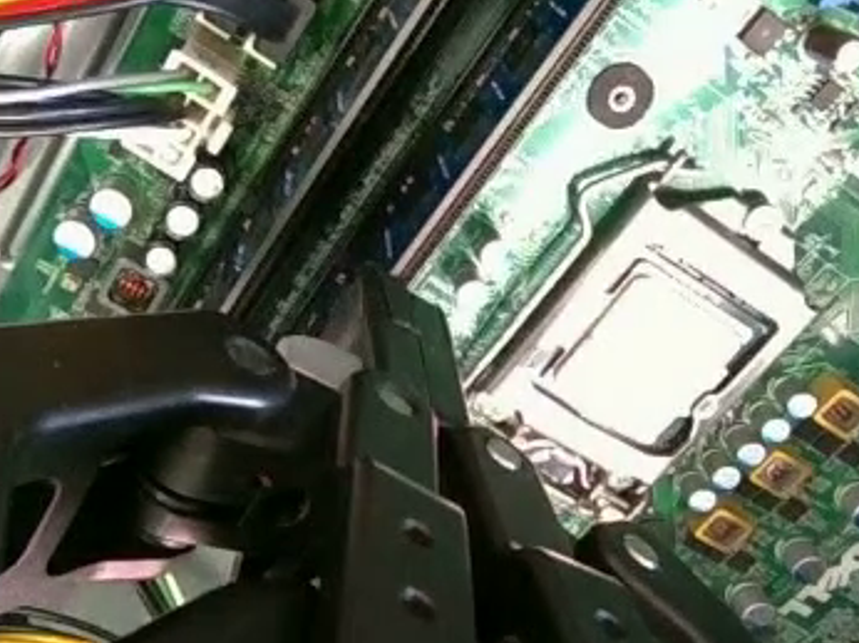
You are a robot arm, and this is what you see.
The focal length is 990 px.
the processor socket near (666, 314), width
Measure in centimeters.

Roughly 5.5 cm.

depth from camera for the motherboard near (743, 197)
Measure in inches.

Roughly 7.3 in.

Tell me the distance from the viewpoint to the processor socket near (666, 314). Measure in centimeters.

Roughly 19.5 cm.

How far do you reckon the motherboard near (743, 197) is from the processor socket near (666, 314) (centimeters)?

Roughly 2.6 cm.

